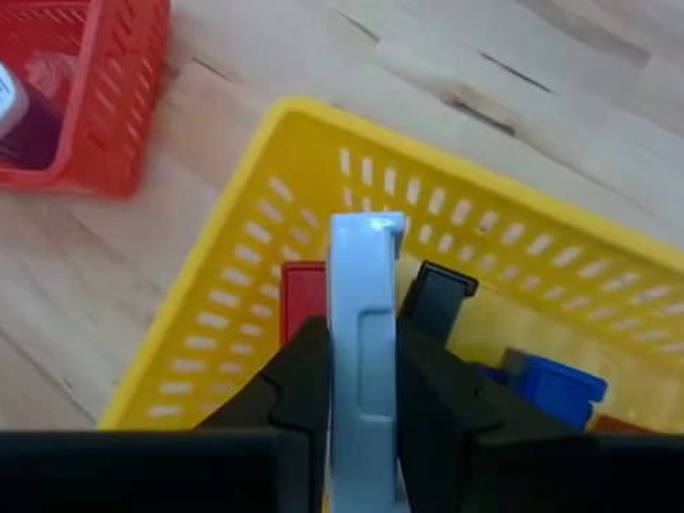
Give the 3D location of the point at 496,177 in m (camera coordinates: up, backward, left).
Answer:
(0.019, -0.111, -0.036)

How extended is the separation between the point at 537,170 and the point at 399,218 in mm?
92

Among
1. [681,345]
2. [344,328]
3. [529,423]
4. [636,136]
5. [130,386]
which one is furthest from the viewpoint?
[636,136]

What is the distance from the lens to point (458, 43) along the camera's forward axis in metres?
0.179

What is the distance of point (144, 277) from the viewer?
176mm

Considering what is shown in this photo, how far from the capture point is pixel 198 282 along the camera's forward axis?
11.7cm

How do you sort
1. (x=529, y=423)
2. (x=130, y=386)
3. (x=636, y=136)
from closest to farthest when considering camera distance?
(x=529, y=423) < (x=130, y=386) < (x=636, y=136)

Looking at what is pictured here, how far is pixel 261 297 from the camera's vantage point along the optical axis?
14.6cm

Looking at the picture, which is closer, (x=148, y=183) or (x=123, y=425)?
(x=123, y=425)

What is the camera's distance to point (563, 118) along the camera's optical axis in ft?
0.555

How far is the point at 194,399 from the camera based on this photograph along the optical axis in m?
0.134

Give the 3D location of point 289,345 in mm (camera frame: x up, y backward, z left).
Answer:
(-17, -88, 10)

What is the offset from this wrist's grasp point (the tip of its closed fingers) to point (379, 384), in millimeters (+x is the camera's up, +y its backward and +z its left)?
(-5, 20, -3)

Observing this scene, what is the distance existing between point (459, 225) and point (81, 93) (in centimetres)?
11.5

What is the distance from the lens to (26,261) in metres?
0.184

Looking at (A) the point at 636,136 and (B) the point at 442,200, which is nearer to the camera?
(B) the point at 442,200

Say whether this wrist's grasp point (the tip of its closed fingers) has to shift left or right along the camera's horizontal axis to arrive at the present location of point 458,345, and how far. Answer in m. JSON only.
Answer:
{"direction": "right", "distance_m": 0.035}

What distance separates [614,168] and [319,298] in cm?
11.5

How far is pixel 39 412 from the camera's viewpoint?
17.2 cm

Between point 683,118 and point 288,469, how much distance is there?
0.607 feet

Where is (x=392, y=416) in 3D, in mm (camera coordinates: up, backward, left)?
(-31, -88, -9)

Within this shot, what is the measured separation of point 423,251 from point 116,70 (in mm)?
120

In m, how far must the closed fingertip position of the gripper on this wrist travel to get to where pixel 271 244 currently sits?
0.045

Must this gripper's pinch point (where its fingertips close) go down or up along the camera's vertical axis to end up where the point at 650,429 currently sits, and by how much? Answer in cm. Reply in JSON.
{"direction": "down", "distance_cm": 3.3}

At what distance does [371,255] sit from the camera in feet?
0.312

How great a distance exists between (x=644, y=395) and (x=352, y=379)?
11.1cm
